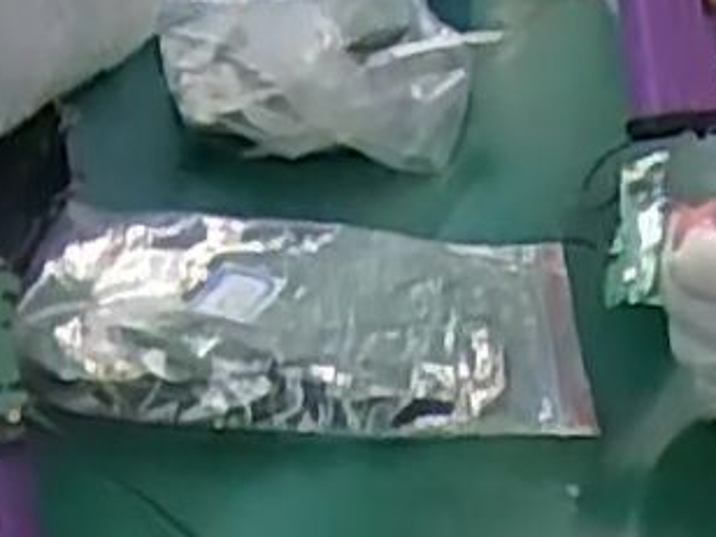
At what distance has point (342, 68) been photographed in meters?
0.769

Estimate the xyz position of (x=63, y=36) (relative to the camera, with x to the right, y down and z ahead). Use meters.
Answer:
(-0.120, -0.095, 0.642)

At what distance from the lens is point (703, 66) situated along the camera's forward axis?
763 mm

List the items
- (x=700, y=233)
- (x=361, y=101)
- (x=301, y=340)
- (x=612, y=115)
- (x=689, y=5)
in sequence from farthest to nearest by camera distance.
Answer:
(x=612, y=115)
(x=361, y=101)
(x=689, y=5)
(x=301, y=340)
(x=700, y=233)

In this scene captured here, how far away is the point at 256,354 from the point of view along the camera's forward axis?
0.608m

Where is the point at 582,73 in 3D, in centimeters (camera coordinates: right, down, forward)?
(13.4, -11.6, 95.3)

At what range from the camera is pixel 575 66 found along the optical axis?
3.127ft

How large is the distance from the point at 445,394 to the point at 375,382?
0.089 ft

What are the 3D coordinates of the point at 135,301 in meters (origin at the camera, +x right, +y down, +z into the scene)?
(-0.090, 0.013, 0.634)

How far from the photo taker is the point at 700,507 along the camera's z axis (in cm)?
56.2

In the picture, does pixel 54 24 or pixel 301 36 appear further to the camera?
pixel 301 36

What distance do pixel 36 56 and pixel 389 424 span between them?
0.201m

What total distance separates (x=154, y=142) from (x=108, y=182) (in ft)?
0.117

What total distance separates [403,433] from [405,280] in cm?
11.2

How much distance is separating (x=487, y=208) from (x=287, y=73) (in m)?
0.126

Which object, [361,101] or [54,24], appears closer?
[54,24]

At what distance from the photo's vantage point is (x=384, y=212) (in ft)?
2.717

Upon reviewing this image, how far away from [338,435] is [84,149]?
1.057 feet

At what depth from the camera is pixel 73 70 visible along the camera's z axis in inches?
25.48

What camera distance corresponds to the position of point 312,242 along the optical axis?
694 mm

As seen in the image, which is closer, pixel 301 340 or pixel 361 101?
pixel 301 340

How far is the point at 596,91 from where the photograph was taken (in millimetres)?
942

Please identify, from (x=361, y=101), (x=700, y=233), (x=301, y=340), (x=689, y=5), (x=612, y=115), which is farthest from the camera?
(x=612, y=115)
